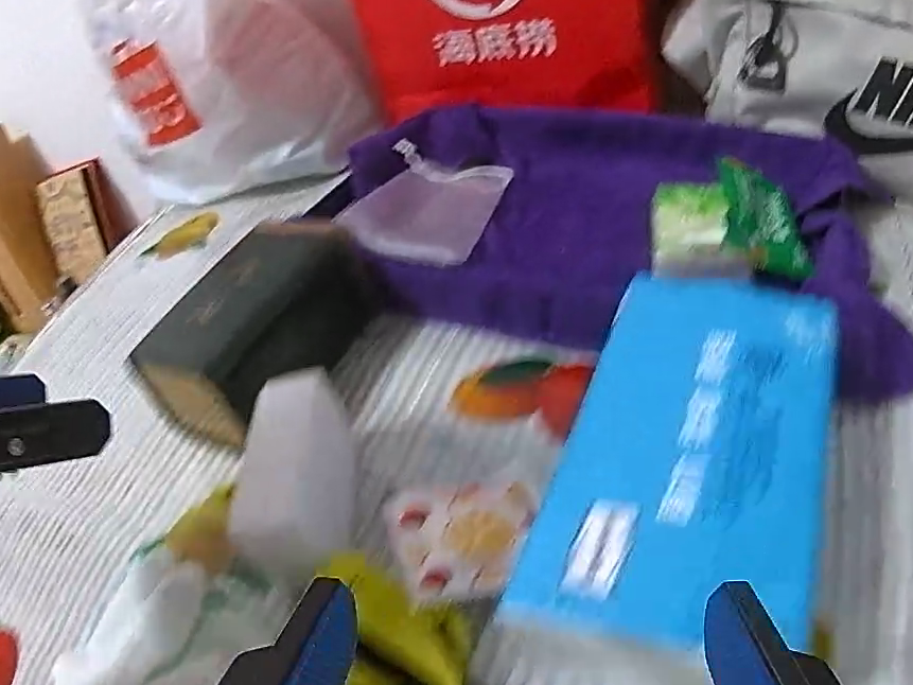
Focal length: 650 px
Which way does the blue tissue pack travel if it's shoved outward, away from the photo's middle, right or left?
=> Right
Suppose the blue tissue pack gets nudged to the left in the picture; would it end up more centred?
=> Yes
